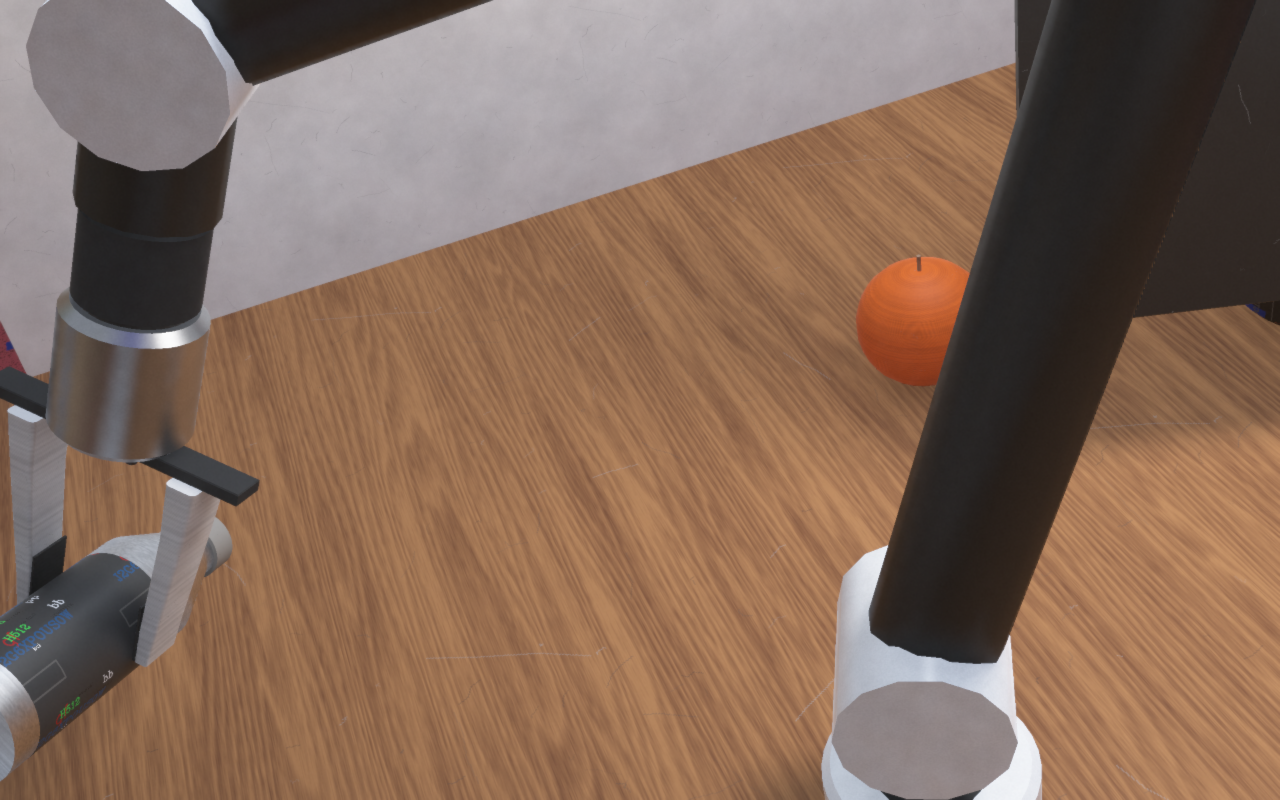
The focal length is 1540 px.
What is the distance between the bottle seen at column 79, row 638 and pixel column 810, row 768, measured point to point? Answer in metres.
about 0.333 metres
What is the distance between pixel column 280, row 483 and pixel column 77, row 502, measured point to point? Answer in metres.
about 0.136 metres
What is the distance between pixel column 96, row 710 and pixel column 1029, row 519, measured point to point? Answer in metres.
about 0.531 metres
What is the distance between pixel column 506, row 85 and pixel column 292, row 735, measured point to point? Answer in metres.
about 0.735 metres
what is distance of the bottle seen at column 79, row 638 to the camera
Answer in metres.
about 0.650 metres
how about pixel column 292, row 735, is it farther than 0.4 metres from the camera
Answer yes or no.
yes
